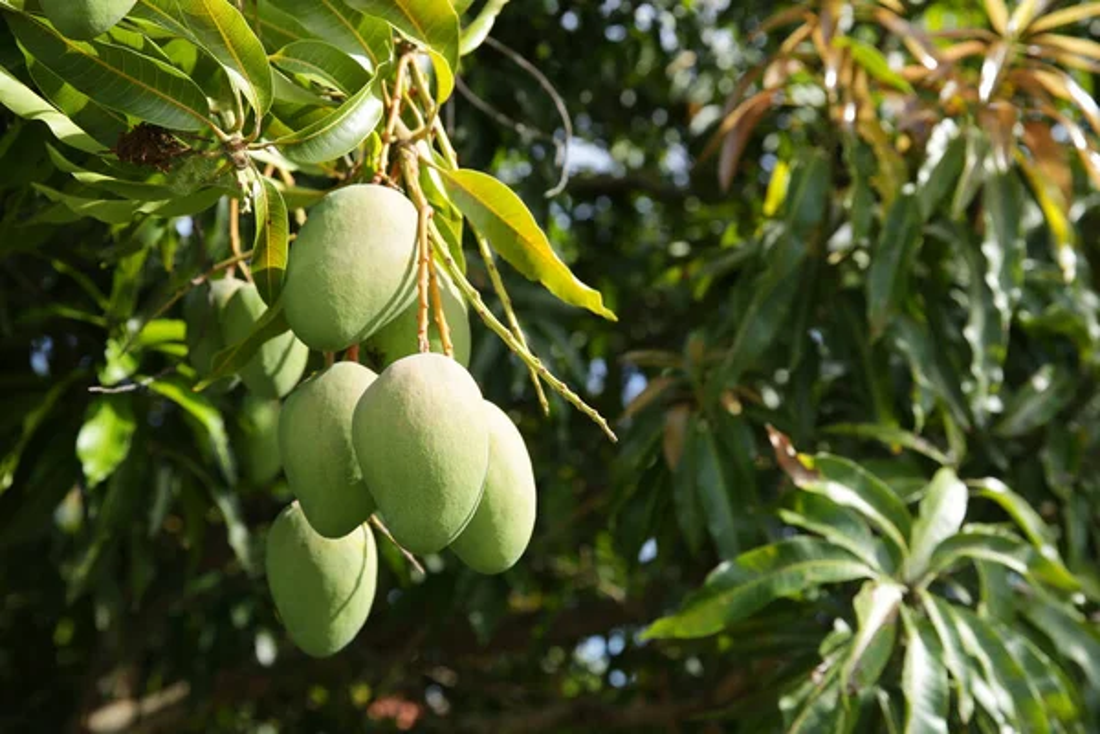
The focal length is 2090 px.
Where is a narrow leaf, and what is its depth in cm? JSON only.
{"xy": [118, 76], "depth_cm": 120.2}
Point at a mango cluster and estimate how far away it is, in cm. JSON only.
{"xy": [369, 417], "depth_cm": 110.8}
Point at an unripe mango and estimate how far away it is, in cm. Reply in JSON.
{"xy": [424, 448], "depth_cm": 109.9}
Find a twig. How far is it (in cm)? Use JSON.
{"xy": [514, 340], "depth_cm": 118.8}
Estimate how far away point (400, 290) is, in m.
1.157
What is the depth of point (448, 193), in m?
1.279
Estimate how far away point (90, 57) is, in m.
1.197
